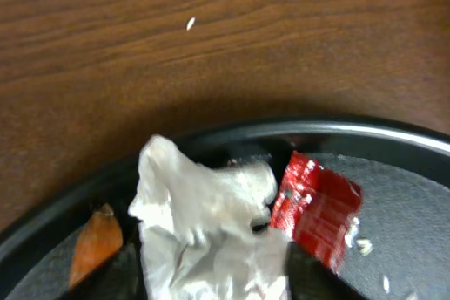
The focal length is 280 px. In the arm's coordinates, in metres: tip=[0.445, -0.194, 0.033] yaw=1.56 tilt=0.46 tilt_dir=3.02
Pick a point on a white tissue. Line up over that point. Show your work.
White tissue: pixel (213, 265)
Where the gripper would land: (208, 243)
Gap right in the image ≈ 0.002 m
Gap up in the image ≈ -0.008 m
Image right, in the arm's axes = (cos(yaw), sin(yaw)) = (cos(1.56), sin(1.56)) = (0.011, 1.000)
Image up, in the arm's axes = (-sin(yaw), cos(yaw)) = (-1.000, 0.011)
Move = gap right * image right + gap up * image up = 0.002 * (0.011, 1.000) + (-0.008) * (-1.000, 0.011) = (0.008, 0.002) m
Target = tip + move = (0.445, -0.194) + (0.008, 0.002) = (0.453, -0.192) m
Length of the move = sqrt(0.008^2 + 0.002^2) = 0.008 m
Lined up before the move (within 0.02 m)? 0.008 < 0.02, so yes
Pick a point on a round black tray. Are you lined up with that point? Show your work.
Round black tray: pixel (410, 165)
Where the gripper would land: (208, 243)
Gap right in the image ≈ 0.096 m
Gap up in the image ≈ 0.031 m
Image right, in the arm's axes = (cos(yaw), sin(yaw)) = (cos(1.56), sin(1.56)) = (0.011, 1.000)
Image up, in the arm's axes = (-sin(yaw), cos(yaw)) = (-1.000, 0.011)
Move = gap right * image right + gap up * image up = 0.096 * (0.011, 1.000) + 0.031 * (-1.000, 0.011) = (-0.030, 0.096) m
Target = tip + move = (0.445, -0.194) + (-0.030, 0.096) = (0.415, -0.098) m
Length of the move = sqrt((-0.030)^2 + 0.096^2) = 0.101 m
Lined up (within 0.02 m)? 0.101 >= 0.02, so no
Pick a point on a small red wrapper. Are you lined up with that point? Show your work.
Small red wrapper: pixel (315, 210)
Where the gripper would land: (208, 243)
Gap right in the image ≈ 0.046 m
Gap up in the image ≈ 0.011 m
Image right, in the arm's axes = (cos(yaw), sin(yaw)) = (cos(1.56), sin(1.56)) = (0.011, 1.000)
Image up, in the arm's axes = (-sin(yaw), cos(yaw)) = (-1.000, 0.011)
Move = gap right * image right + gap up * image up = 0.046 * (0.011, 1.000) + 0.011 * (-1.000, 0.011) = (-0.010, 0.046) m
Target = tip + move = (0.445, -0.194) + (-0.010, 0.046) = (0.435, -0.148) m
Length of the move = sqrt((-0.010)^2 + 0.046^2) = 0.047 m
Lined up (within 0.02 m)? 0.047 >= 0.02, so no
